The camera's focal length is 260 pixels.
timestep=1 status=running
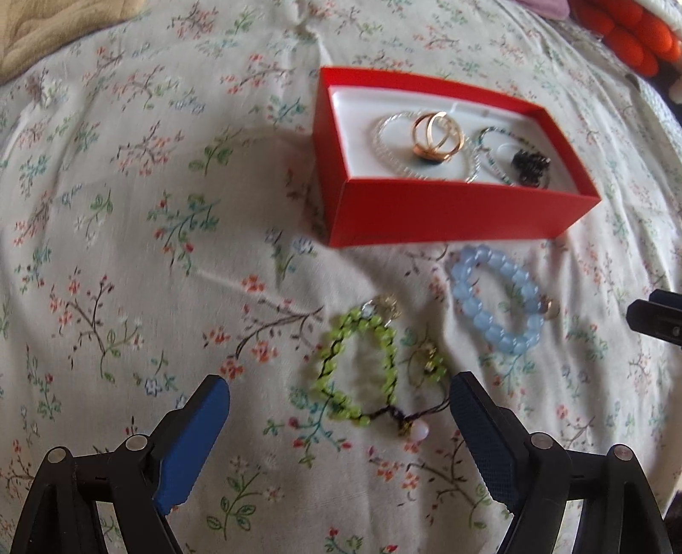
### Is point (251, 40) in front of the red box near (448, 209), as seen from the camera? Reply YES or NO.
NO

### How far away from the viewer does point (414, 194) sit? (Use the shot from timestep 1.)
13.4 centimeters

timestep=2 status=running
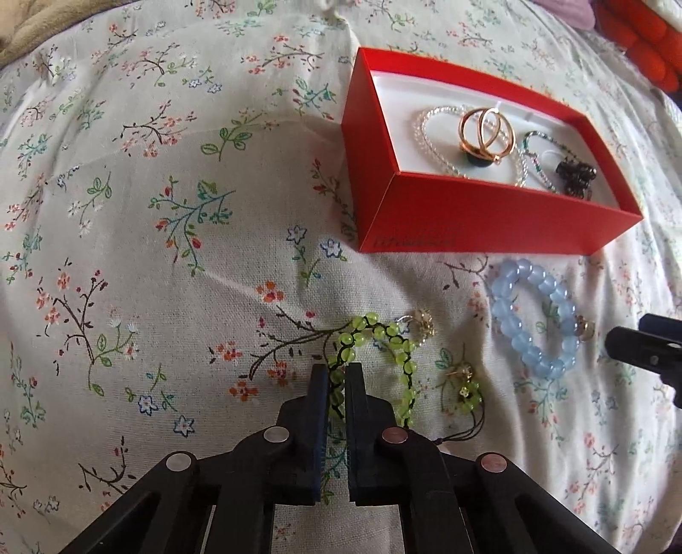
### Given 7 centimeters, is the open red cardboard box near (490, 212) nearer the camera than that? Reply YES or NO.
NO

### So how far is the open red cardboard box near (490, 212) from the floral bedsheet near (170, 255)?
14.6 centimeters

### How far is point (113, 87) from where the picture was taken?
16.3 centimeters

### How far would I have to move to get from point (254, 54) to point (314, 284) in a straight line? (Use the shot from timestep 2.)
18.6 centimeters

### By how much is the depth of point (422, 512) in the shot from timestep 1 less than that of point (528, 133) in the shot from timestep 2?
2.4 centimeters

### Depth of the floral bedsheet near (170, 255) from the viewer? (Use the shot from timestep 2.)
13.1 centimeters

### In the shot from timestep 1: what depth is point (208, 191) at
16.8 centimeters

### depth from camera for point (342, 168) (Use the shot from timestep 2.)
15.9 centimeters

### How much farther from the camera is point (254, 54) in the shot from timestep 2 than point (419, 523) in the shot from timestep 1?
5.0 centimeters

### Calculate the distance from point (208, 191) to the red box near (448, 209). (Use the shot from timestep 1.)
13.5 centimeters

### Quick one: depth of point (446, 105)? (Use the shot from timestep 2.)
14.7 centimeters

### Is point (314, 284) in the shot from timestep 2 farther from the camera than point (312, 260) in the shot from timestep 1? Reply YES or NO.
NO

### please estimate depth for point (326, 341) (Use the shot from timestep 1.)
15.5 centimeters

